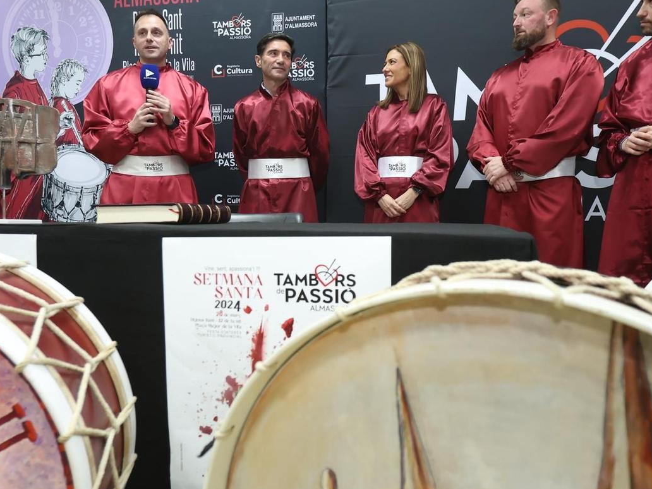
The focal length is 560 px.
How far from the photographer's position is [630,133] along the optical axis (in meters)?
2.05

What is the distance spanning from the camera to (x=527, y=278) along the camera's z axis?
0.52 metres

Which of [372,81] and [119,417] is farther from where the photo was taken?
[372,81]

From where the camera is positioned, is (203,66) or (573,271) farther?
(203,66)

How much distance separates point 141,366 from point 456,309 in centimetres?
72

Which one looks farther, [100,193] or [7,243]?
[100,193]

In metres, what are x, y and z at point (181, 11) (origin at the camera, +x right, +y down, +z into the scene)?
(-0.87, -1.40, 3.40)

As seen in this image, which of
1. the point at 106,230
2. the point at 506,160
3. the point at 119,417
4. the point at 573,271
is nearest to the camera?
the point at 573,271

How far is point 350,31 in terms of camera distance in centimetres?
314

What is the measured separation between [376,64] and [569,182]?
4.48 ft

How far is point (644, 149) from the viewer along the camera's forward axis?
1967 millimetres

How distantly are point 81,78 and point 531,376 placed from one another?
374cm

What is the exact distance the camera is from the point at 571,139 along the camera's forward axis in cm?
214

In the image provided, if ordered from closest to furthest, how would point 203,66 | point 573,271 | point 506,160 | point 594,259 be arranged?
1. point 573,271
2. point 506,160
3. point 594,259
4. point 203,66

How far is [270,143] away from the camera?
2797 millimetres

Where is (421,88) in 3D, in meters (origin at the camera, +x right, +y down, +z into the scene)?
(0.44, -0.71, 2.58)

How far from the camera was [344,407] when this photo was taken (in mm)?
559

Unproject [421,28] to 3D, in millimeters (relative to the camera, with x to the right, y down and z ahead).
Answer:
(512, -1159, 3044)

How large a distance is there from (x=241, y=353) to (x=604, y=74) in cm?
254

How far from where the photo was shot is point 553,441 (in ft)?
1.61

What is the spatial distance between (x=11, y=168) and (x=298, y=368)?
1120 millimetres

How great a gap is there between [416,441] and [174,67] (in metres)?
3.32

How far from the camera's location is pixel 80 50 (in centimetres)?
355
